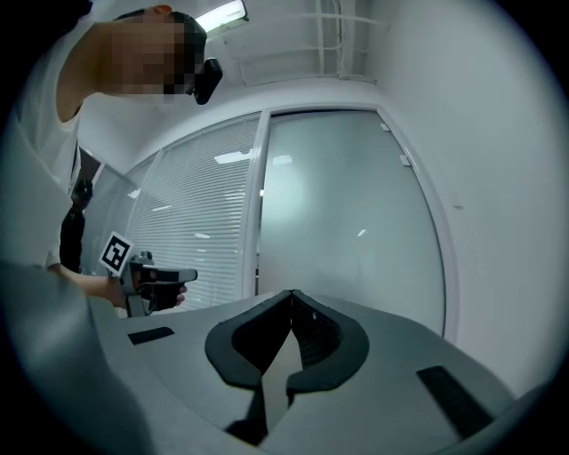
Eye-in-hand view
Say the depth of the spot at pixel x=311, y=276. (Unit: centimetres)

52.8

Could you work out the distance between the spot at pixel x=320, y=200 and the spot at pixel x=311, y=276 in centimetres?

35.7

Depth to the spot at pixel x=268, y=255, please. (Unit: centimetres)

59.1

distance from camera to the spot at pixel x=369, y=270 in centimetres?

48.7

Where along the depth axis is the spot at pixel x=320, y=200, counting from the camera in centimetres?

63.6

